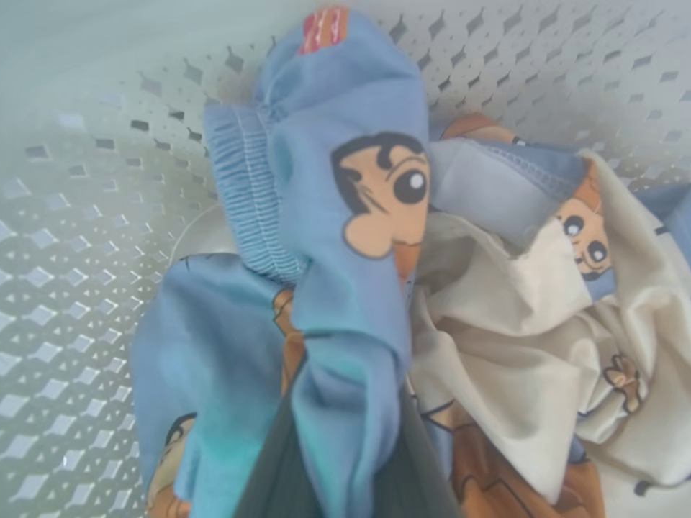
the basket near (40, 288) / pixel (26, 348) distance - 0.019 metres
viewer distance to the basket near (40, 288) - 0.115 metres
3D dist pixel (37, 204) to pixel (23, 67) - 0.046 metres
